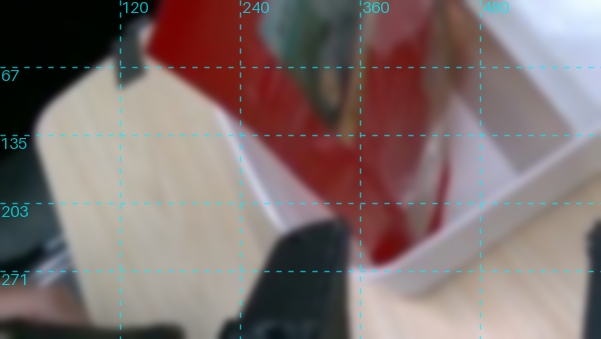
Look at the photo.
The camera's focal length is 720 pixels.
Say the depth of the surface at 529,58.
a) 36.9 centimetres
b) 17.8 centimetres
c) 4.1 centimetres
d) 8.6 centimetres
a

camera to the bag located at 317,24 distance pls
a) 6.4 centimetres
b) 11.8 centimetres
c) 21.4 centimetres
c

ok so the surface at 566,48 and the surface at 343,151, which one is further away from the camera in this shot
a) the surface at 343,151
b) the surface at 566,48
b

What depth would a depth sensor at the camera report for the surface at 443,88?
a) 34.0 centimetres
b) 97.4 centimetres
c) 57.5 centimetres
a

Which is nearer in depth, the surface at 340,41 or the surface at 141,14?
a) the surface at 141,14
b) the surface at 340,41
b

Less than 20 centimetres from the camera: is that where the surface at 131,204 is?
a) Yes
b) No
b

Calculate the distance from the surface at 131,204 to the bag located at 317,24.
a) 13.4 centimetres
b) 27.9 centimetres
b

